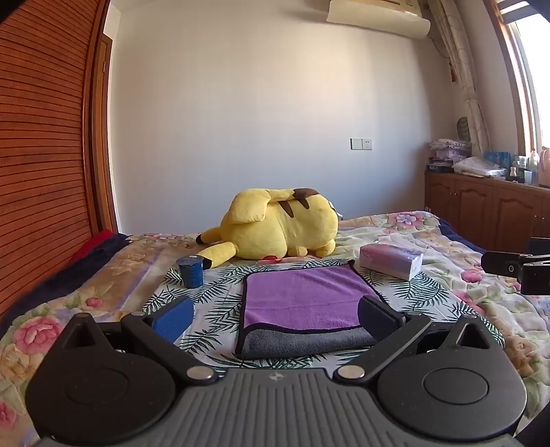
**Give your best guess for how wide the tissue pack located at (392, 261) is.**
About 77 mm.

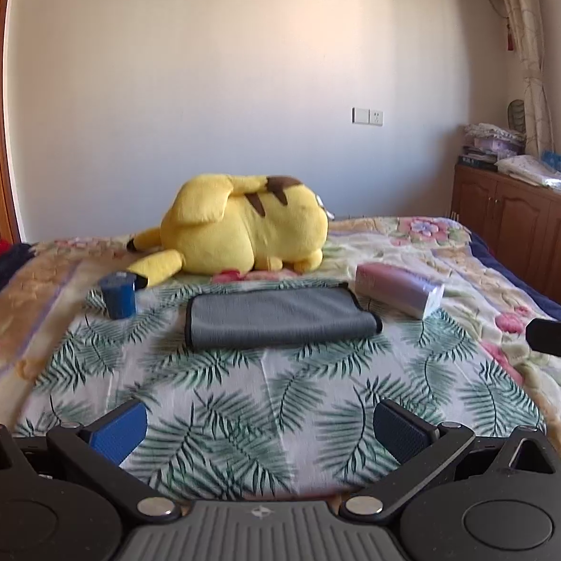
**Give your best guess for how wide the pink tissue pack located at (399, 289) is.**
About 76 mm.

